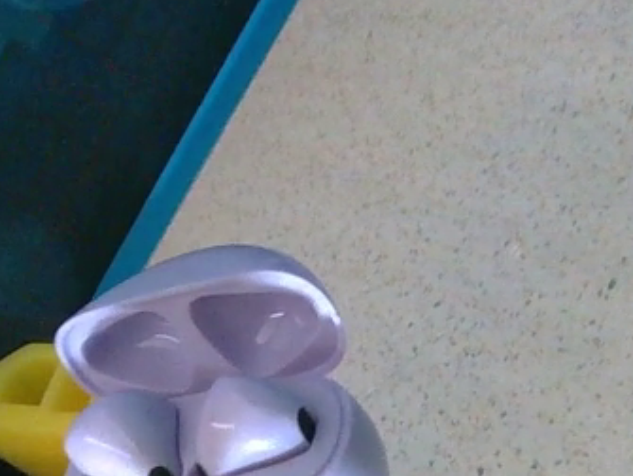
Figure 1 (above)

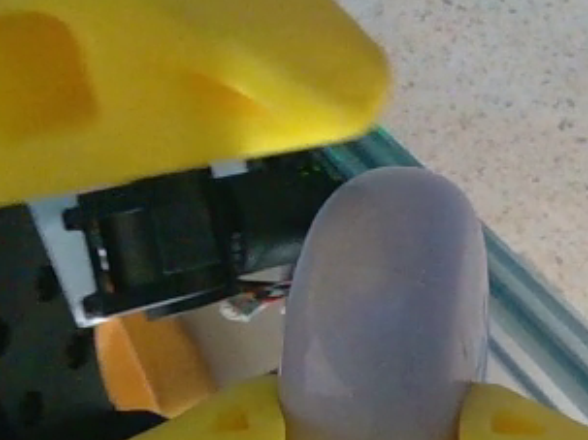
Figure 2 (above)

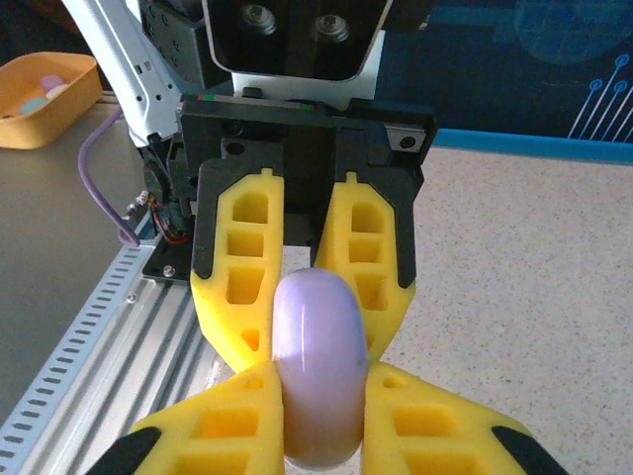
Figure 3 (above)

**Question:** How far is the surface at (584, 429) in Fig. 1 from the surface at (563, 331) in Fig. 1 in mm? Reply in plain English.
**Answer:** Straight-line distance, the surface at (584, 429) in Fig. 1 to the surface at (563, 331) in Fig. 1: 49 millimetres.

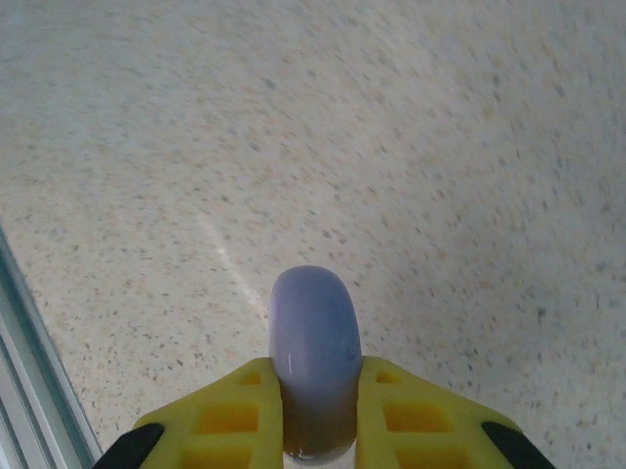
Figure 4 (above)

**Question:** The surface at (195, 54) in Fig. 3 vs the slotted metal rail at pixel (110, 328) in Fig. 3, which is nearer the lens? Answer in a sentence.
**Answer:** Looking at the surface at (195, 54) in Fig. 3 and the slotted metal rail at pixel (110, 328) in Fig. 3, the camera sits closer to the surface at (195, 54) in Fig. 3.

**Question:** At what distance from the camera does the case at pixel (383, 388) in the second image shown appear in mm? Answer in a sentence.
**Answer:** The camera sees the case at pixel (383, 388) in the second image shown at a depth of 79 millimetres.

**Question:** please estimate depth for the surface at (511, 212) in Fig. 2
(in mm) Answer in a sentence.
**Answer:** The camera is separated from the surface at (511, 212) in Fig. 2 by 335 millimetres.

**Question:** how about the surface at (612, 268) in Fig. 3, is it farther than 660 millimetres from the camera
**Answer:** No.

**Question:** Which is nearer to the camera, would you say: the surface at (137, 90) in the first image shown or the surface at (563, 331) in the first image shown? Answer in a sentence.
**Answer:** Comparing the surface at (137, 90) in the first image shown with the surface at (563, 331) in the first image shown, the nearer to the camera is the surface at (563, 331) in the first image shown.

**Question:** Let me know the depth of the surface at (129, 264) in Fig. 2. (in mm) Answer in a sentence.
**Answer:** From the lens, the surface at (129, 264) in Fig. 2 is about 422 millimetres away.

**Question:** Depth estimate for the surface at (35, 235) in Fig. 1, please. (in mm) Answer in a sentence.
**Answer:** The z-distance from the camera to the surface at (35, 235) in Fig. 1 is 662 millimetres.

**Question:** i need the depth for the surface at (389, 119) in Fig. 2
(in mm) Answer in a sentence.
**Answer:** The distance from the camera to the surface at (389, 119) in Fig. 2 is 408 millimetres.

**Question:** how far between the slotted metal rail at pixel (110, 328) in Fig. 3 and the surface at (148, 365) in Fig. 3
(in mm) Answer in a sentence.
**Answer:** The 3D distance between the slotted metal rail at pixel (110, 328) in Fig. 3 and the surface at (148, 365) in Fig. 3 comes to 70 millimetres.

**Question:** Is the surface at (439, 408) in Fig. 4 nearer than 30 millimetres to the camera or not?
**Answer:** No.

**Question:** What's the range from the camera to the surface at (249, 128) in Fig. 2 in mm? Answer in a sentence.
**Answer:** From the lens, the surface at (249, 128) in Fig. 2 is about 65 millimetres away.

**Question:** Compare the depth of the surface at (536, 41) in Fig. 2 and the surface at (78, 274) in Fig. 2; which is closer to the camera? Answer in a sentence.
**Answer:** From the camera's viewpoint, the closer of the surface at (536, 41) in Fig. 2 and the surface at (78, 274) in Fig. 2 is the surface at (536, 41) in Fig. 2.

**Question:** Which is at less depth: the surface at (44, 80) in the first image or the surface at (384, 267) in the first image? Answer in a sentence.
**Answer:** Of the surface at (44, 80) in the first image and the surface at (384, 267) in the first image, the shallower in depth is the surface at (384, 267) in the first image.

